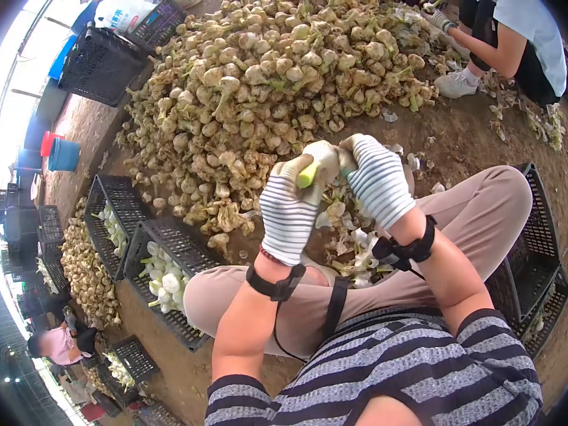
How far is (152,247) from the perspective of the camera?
0.73 metres

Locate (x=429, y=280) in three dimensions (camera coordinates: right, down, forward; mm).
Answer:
(221, 103, 265)

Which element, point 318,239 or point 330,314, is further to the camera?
point 318,239

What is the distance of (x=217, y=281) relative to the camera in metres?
0.35

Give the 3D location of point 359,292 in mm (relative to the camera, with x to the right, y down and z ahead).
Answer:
(158, 166, 412)

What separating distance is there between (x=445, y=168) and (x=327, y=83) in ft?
1.66

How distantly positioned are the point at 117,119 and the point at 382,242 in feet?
4.55

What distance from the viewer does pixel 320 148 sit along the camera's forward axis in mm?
312

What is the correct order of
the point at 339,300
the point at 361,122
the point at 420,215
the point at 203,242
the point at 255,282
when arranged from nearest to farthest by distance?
the point at 420,215 → the point at 255,282 → the point at 339,300 → the point at 361,122 → the point at 203,242

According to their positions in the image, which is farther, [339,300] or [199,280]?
[339,300]

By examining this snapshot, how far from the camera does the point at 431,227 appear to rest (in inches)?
9.88

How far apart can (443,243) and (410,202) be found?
7.9 centimetres

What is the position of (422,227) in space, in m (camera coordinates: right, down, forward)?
(0.182, 0.019, 0.244)

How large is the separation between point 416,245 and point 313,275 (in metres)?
0.40

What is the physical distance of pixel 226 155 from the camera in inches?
24.37

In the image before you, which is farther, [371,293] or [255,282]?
[371,293]

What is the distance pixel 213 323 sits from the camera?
33.1 centimetres

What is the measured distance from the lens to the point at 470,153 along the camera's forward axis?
57.0cm

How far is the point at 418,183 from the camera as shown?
63.0cm

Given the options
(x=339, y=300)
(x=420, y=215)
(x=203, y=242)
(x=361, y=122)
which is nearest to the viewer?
(x=420, y=215)

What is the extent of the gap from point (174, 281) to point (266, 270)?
49.3 centimetres

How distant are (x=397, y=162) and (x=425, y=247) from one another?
0.12 m

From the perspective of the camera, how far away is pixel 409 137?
0.62 m
